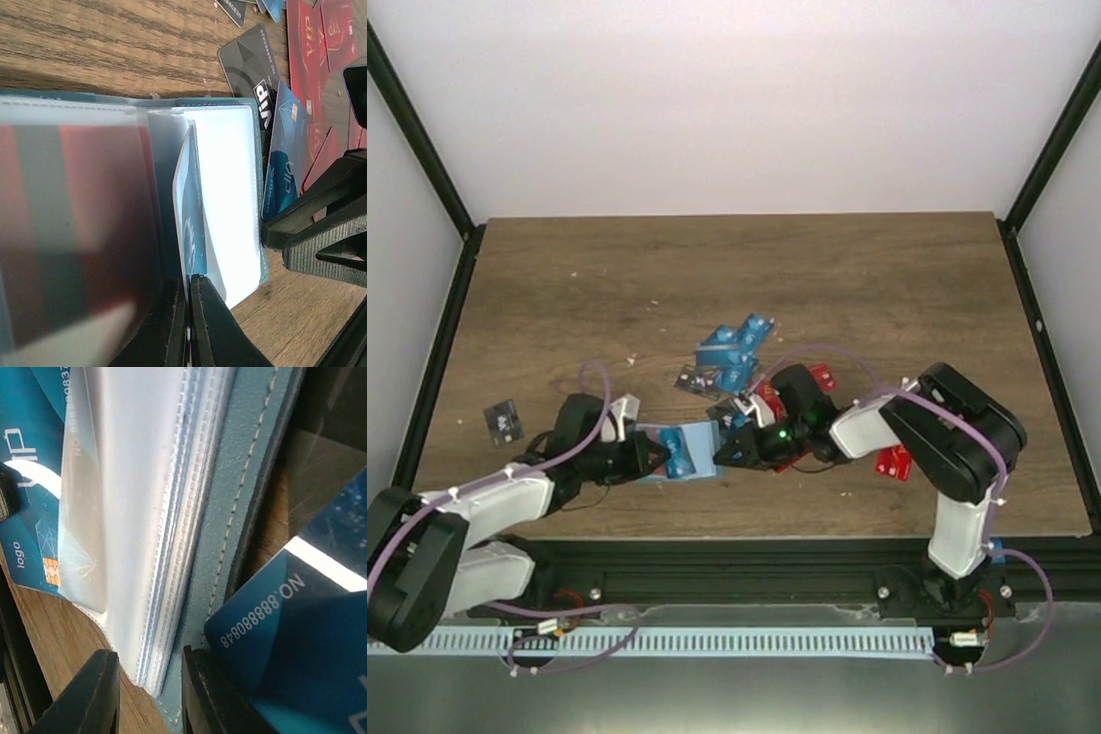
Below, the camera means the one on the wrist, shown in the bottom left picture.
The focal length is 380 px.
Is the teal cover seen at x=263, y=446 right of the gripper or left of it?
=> right
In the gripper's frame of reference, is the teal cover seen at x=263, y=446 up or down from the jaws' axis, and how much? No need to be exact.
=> up: 2 inches
